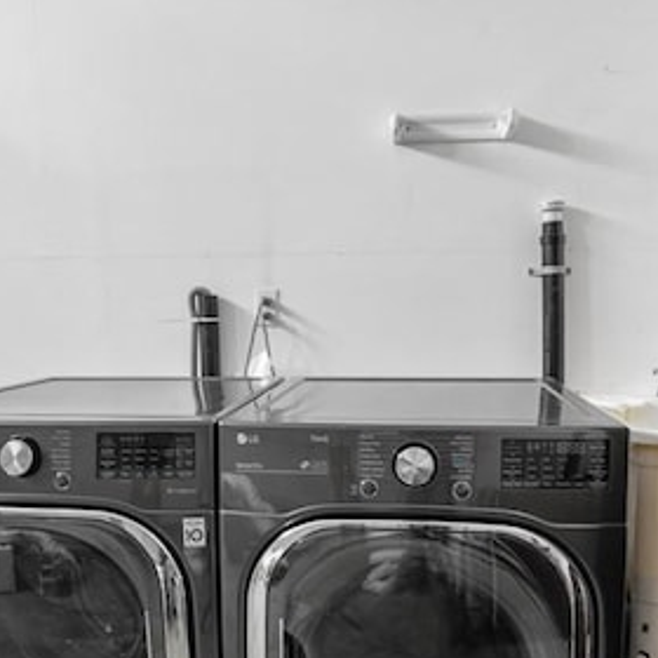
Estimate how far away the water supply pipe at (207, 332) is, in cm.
169.1
